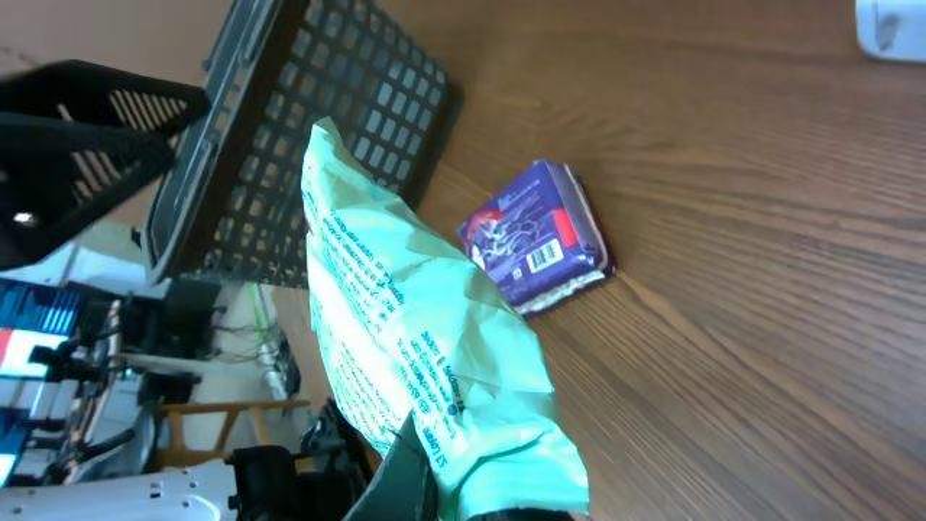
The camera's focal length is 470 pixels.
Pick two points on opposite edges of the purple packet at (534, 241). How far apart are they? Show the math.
Real span: about 12.3 cm
Opposite edges: (506, 187), (565, 298)
Span in the image = sqrt((565 - 506)^2 + (298 - 187)^2) = 126 px
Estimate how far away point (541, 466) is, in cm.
7.0
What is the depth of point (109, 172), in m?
0.21
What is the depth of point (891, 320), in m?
0.27
